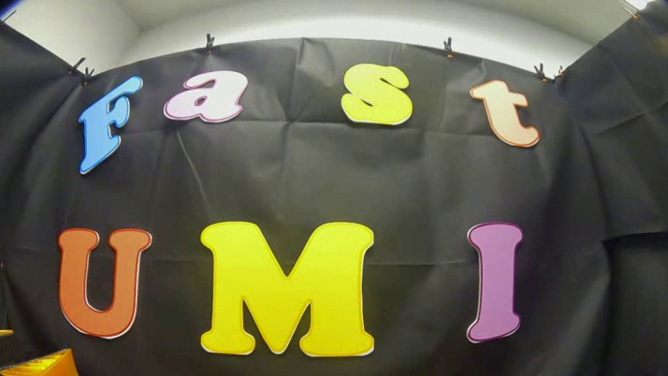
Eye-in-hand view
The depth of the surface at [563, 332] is 20.5 in.
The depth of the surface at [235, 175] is 25.8 in.
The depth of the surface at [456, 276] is 22.2 in.
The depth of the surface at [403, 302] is 21.0 in.
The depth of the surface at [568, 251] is 24.5 in.
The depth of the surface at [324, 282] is 21.4 in.
